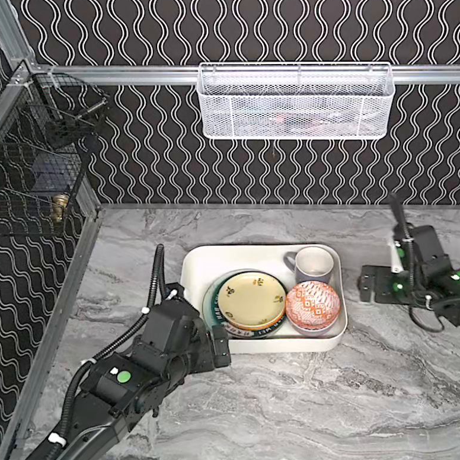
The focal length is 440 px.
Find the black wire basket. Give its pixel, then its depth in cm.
(25, 179), 95.6 cm
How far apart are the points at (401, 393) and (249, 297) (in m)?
0.381
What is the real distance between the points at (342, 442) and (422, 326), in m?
0.299
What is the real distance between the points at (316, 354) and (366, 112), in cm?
53.6
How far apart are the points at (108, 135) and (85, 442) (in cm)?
81.7
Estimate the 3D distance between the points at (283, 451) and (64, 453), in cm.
46.5
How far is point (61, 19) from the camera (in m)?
0.883
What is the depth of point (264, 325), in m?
0.945
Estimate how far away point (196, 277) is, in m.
1.062
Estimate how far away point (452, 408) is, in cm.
88.4
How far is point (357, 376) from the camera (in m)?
0.926
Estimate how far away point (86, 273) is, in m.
1.087
